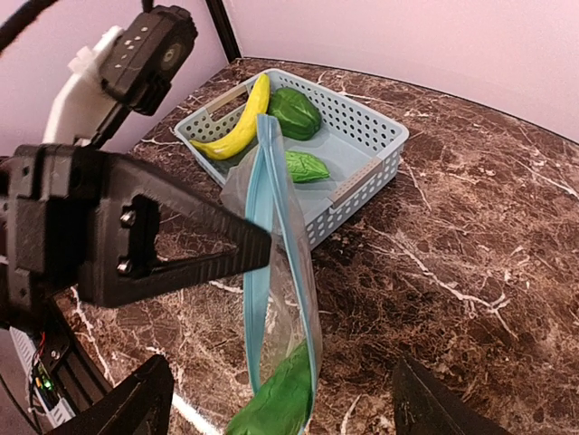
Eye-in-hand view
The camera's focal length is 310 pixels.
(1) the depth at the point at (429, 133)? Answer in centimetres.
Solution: 45.0
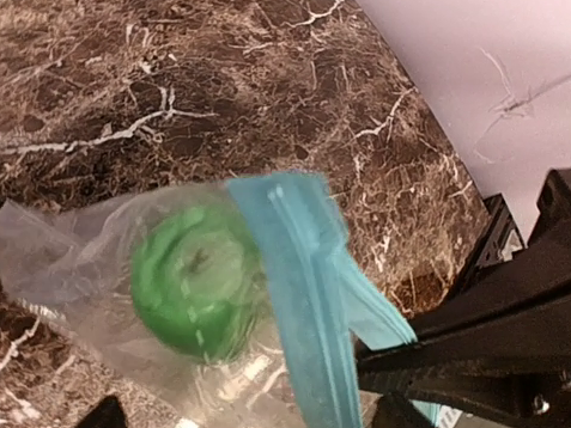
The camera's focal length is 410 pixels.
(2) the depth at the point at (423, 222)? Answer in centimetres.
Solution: 48.7
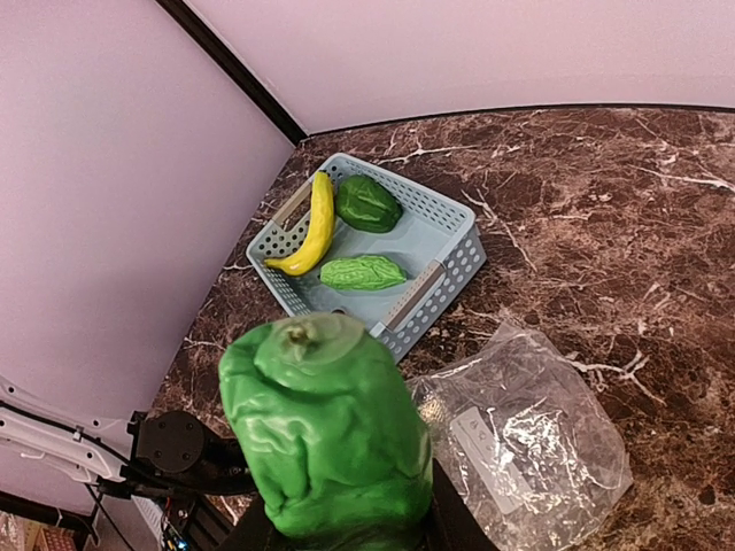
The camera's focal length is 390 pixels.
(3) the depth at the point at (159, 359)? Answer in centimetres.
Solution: 71.0
